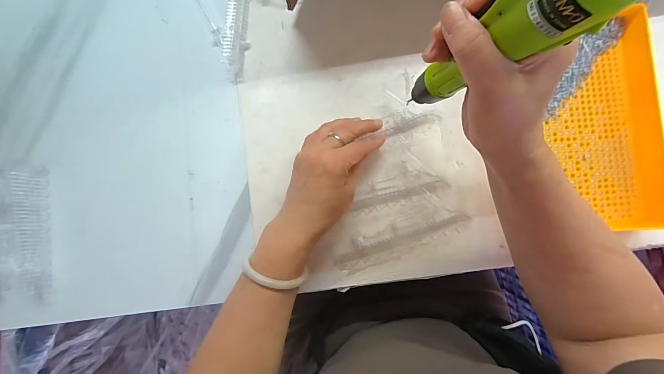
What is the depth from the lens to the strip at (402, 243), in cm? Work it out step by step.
Opposite edges: (334, 264), (467, 215)
True span parallel to the image plane ≈ 16.8 cm
Span in the image = √((467 − 334)² + (264 − 215)²) = 142 px
Focal length ≈ 300 px
Depth = focal length × true span / span in the image = 300 × 16.8 / 142 = 35.5 cm
